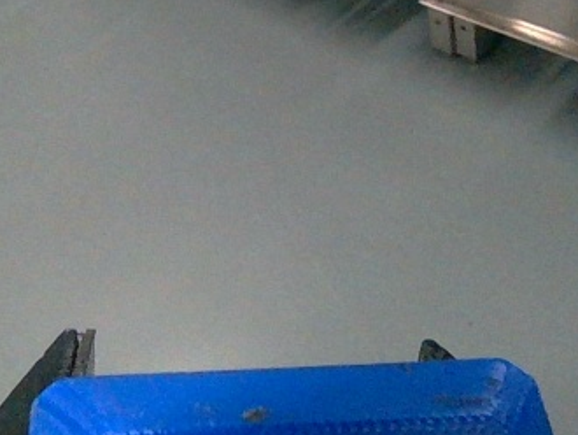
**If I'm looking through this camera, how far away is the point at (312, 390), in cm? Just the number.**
6.9

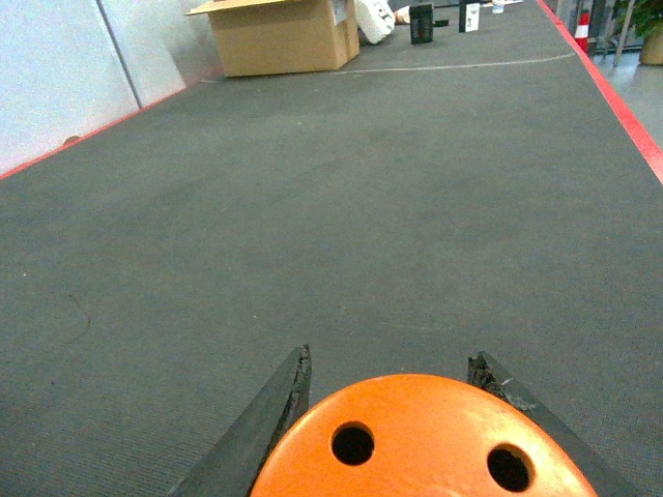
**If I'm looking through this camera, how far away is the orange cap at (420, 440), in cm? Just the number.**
6.2

